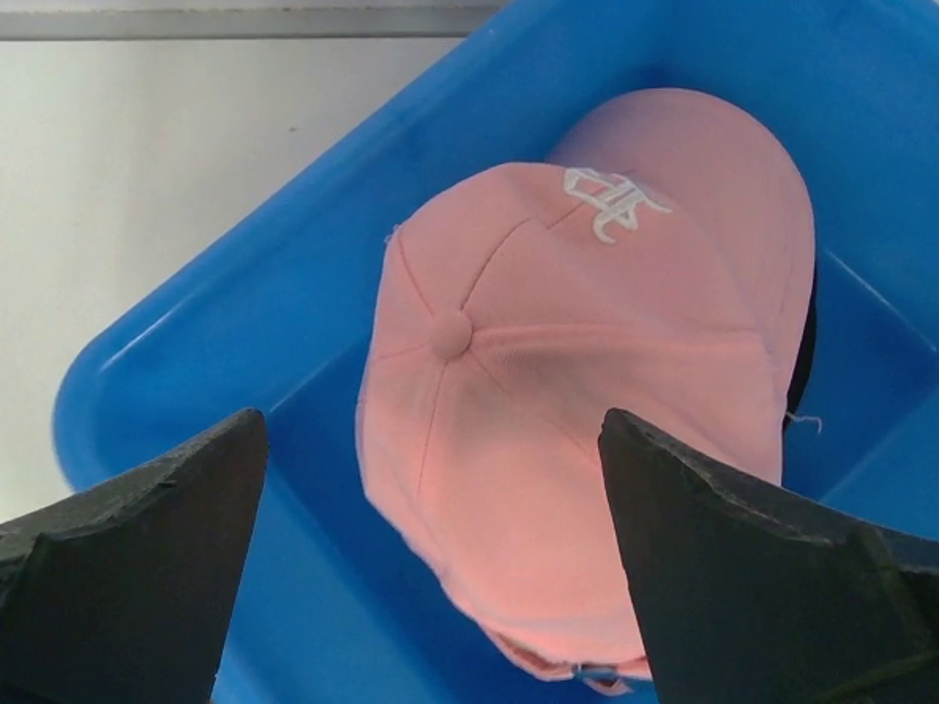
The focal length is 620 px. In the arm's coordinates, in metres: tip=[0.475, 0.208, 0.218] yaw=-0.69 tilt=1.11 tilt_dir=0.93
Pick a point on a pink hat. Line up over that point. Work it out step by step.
Pink hat: at (632, 273)
Where the gripper would land: (445, 437)
Error right in the picture ≈ 0.062 m
Error up in the picture ≈ 0.052 m
Picture right, in the arm's axes = (cos(yaw), sin(yaw)) = (cos(-0.69), sin(-0.69)) = (0.771, -0.637)
Picture up, in the arm's axes = (-sin(yaw), cos(yaw)) = (0.637, 0.771)
Move = error right · picture right + error up · picture up = 0.062 · (0.771, -0.637) + 0.052 · (0.637, 0.771) = (0.081, 0.001) m
New position = tip + move = (0.475, 0.208) + (0.081, 0.001) = (0.556, 0.209) m
Distance to move = √(0.081² + 0.001²) = 0.081 m
Already lined up (within 0.02 m)? 0.081 ≥ 0.02, so no
